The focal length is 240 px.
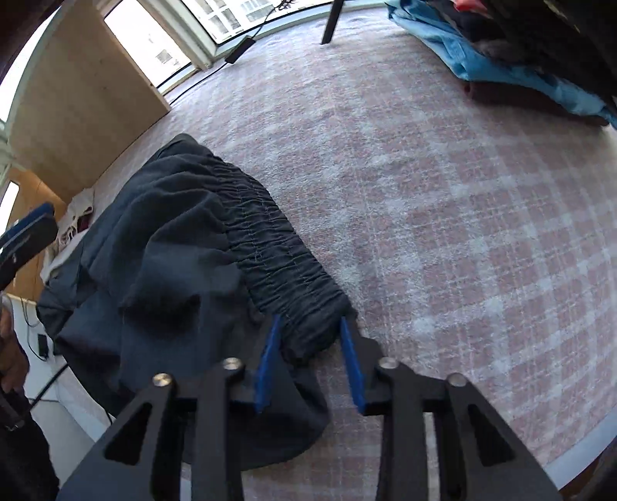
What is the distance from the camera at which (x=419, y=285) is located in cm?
12.6

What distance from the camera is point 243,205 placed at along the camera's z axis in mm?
161

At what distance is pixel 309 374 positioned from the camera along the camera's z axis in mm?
127

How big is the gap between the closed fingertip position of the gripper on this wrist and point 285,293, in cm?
2.3

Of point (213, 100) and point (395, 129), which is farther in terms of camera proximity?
point (213, 100)

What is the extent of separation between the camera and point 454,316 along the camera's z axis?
4.51 inches

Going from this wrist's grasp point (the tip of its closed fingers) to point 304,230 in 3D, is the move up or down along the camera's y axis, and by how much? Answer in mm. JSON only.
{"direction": "up", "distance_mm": 56}

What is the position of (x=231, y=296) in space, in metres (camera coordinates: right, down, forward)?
(-0.044, 0.021, 0.129)

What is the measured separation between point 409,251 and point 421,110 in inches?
5.04

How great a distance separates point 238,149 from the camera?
0.211 meters

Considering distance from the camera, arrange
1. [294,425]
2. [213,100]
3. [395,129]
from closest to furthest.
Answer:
[294,425] → [395,129] → [213,100]

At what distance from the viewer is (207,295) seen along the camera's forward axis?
123 mm

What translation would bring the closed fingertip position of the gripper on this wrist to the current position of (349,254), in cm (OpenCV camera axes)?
(2.4, -3.9, 1.6)

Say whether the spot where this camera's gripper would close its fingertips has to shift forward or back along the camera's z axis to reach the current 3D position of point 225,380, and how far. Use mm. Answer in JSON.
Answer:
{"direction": "back", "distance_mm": 59}

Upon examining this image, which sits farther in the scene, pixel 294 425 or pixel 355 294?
pixel 355 294

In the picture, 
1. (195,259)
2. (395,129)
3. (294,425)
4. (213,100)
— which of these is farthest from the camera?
(213,100)

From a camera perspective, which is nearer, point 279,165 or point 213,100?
point 279,165

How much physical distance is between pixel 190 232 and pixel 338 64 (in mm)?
247

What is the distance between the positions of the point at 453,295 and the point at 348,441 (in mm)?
108

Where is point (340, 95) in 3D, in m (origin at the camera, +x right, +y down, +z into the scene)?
(0.031, -0.158, 0.189)

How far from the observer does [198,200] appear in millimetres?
148

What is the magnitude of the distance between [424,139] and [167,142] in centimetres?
34.2

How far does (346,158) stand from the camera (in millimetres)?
165

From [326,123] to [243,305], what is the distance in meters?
0.162

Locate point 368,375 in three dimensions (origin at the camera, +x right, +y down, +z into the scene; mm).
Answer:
(22, 42, 78)

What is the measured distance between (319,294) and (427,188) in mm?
99

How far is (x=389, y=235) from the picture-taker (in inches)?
5.51
